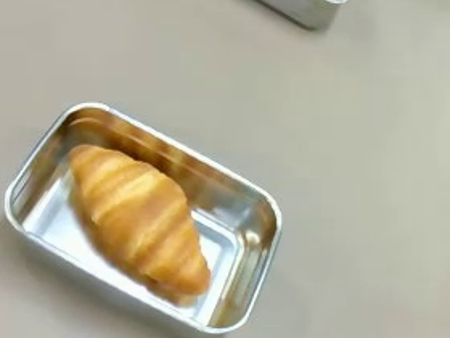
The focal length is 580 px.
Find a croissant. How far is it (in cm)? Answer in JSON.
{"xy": [135, 208], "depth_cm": 41.7}
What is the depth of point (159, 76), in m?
0.541
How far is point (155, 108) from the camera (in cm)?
52.1
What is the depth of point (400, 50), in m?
0.688
